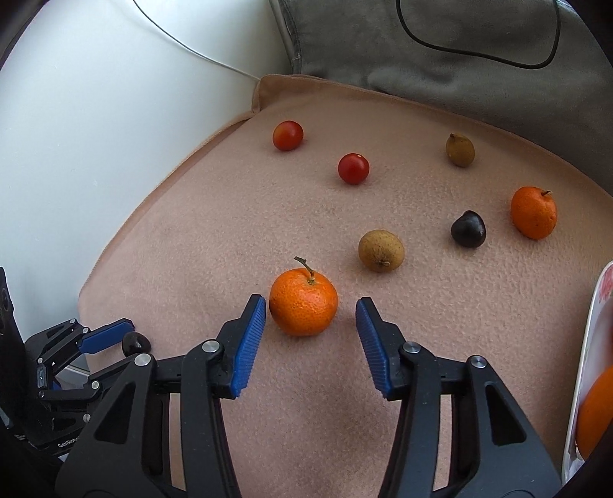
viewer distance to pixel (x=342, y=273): 14.4 centimetres.
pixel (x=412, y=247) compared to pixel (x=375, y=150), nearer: Pixel (x=412, y=247).
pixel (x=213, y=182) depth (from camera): 23.0 centimetres.
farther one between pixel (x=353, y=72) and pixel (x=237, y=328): Pixel (x=353, y=72).
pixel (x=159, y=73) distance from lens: 17.8 centimetres.
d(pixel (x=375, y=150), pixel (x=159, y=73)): 25.8 centimetres.
